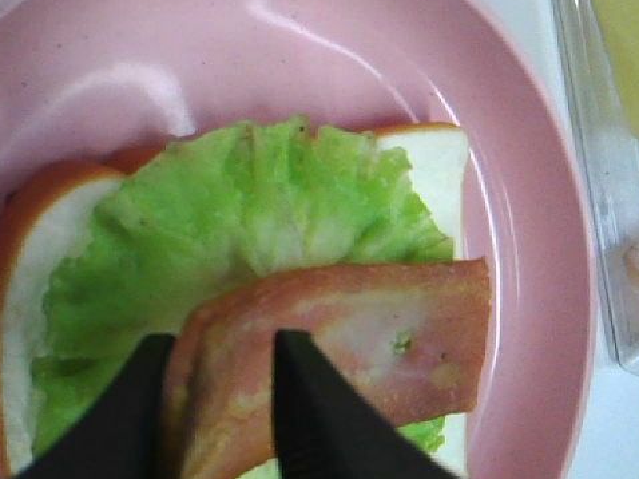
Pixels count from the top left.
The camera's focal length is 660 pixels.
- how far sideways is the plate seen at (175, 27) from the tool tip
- left: 1.0 cm
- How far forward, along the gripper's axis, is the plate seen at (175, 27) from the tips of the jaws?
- 6.1 cm
